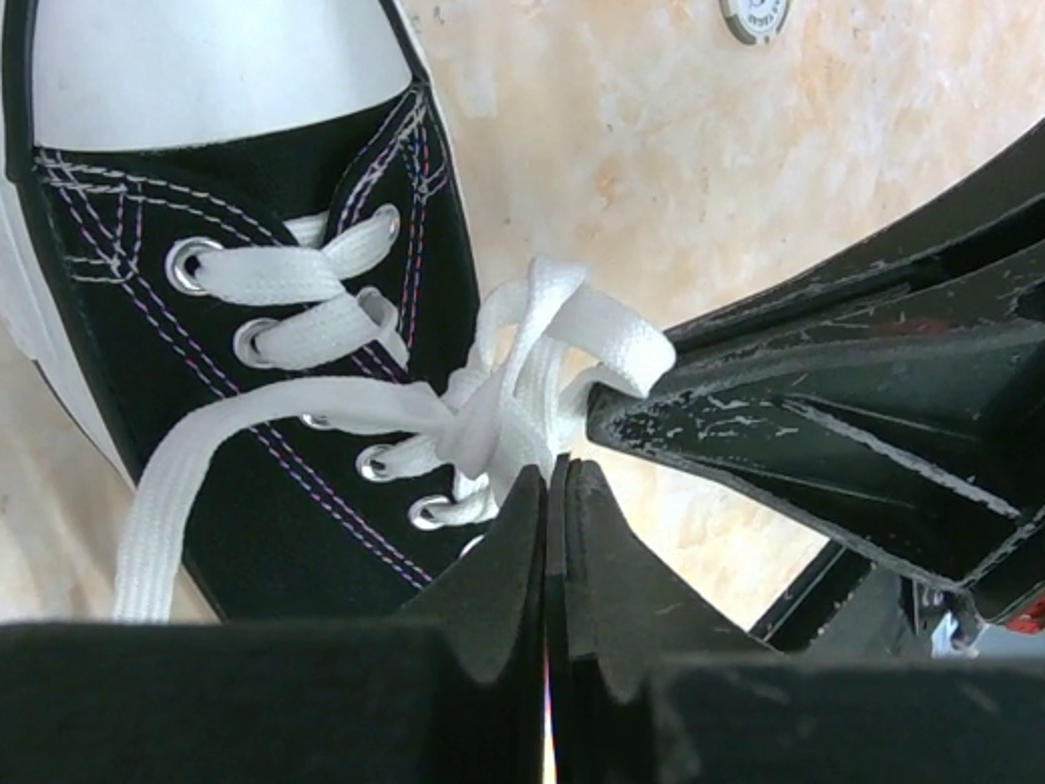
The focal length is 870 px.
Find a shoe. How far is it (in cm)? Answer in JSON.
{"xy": [201, 159], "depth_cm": 13.3}
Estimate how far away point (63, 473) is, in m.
0.17
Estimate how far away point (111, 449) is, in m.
0.15
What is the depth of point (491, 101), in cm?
22.3
